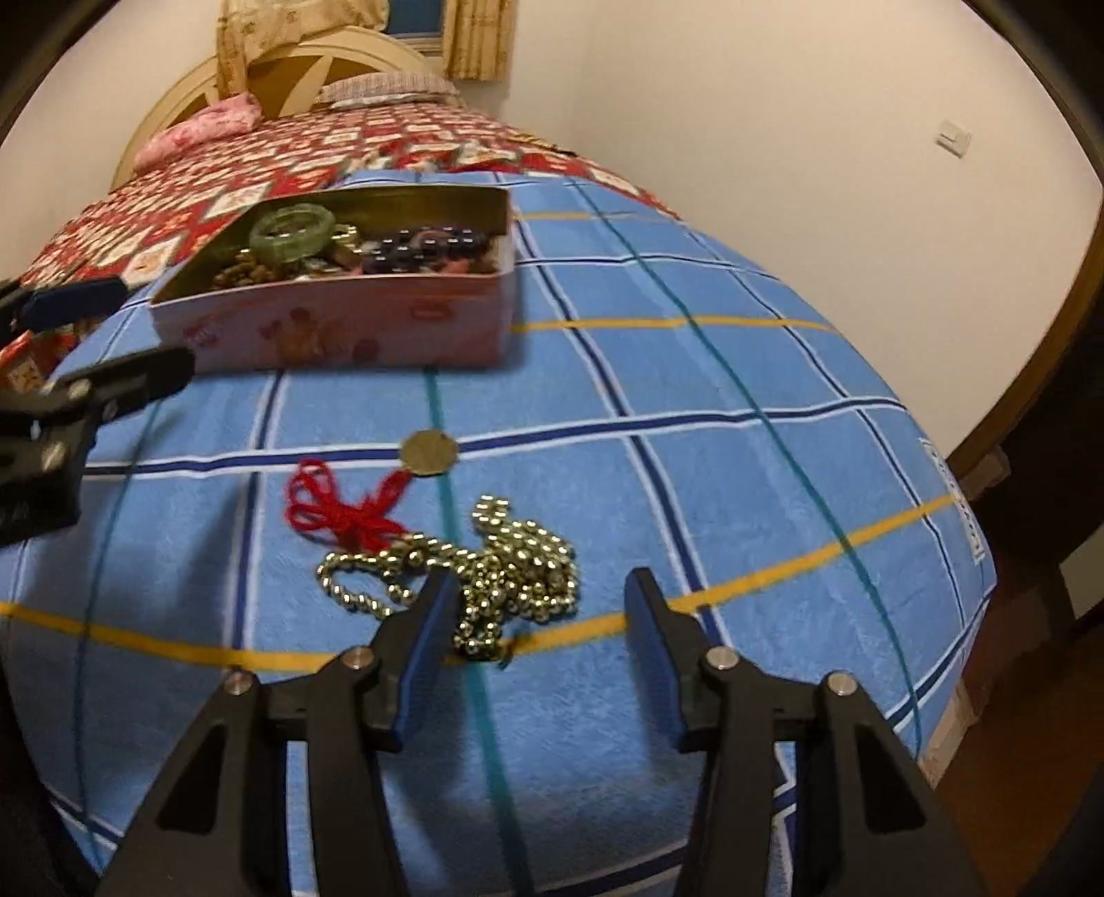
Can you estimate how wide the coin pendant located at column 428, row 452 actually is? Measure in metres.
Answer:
0.023 m
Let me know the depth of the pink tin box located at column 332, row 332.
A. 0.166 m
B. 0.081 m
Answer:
A
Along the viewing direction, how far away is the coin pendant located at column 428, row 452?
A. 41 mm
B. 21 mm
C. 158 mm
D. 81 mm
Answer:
C
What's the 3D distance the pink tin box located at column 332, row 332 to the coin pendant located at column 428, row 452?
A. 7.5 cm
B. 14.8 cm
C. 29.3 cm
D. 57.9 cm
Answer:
A
